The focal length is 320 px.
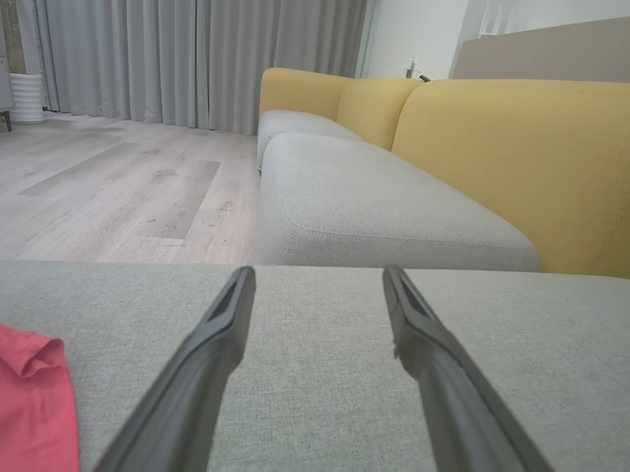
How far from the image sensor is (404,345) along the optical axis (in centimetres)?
8.3

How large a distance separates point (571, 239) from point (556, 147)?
20.9cm

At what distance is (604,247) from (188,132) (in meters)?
3.126

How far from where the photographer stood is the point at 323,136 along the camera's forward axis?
136.0cm

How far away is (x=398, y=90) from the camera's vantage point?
1569 millimetres

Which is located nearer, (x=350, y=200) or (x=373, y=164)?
(x=350, y=200)

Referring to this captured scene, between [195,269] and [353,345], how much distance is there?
18.4 centimetres

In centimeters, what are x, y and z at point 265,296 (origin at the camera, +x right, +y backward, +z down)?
(-4.5, -28.9, 5.5)

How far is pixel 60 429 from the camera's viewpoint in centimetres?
14.9

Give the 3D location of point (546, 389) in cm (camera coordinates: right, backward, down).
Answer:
(16.5, -21.7, 10.9)

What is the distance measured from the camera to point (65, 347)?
204 millimetres

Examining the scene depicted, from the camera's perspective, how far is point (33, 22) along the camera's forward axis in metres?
2.713

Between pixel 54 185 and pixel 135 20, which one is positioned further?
pixel 135 20

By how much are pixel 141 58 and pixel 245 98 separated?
0.991m

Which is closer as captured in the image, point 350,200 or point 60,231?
point 350,200

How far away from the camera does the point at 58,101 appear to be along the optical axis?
9.870 ft

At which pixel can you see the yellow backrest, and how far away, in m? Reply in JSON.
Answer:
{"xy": [553, 164], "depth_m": 0.695}

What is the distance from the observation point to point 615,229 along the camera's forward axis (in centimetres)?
58.1
